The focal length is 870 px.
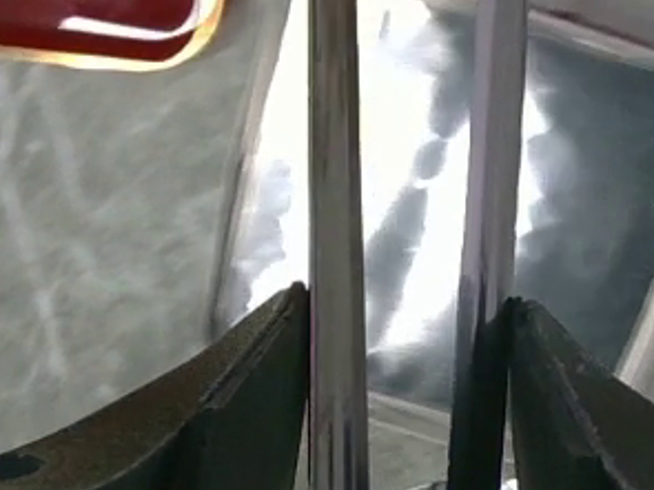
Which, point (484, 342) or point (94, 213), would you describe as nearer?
point (484, 342)

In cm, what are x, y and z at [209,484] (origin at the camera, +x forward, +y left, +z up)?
(8.9, 1.1, -2.4)

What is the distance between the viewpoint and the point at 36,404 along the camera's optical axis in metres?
0.436

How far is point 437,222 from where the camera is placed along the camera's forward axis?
360 millimetres

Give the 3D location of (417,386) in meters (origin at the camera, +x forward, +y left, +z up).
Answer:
(0.391, -0.042, -0.064)

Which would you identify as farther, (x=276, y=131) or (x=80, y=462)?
(x=276, y=131)

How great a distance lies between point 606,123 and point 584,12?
0.060m

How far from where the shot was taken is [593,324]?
363 mm

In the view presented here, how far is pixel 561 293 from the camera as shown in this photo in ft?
1.182

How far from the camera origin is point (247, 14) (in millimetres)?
344

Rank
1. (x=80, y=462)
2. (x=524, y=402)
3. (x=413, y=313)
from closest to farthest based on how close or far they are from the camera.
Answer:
(x=80, y=462) → (x=524, y=402) → (x=413, y=313)

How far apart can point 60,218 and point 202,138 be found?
7.7cm

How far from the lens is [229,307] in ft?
1.296

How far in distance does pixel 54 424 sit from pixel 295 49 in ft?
0.727

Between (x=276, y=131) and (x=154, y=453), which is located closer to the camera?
(x=154, y=453)

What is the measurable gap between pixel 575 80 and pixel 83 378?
0.262 metres

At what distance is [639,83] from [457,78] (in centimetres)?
7.1

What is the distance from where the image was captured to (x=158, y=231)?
38.8cm

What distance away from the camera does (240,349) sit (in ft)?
0.380

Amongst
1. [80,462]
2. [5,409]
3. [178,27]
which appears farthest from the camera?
[5,409]

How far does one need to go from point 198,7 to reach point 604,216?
0.181 meters

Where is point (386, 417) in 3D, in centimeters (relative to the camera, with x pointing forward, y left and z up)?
(39.8, -2.8, -7.8)

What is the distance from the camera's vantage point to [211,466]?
0.293 feet
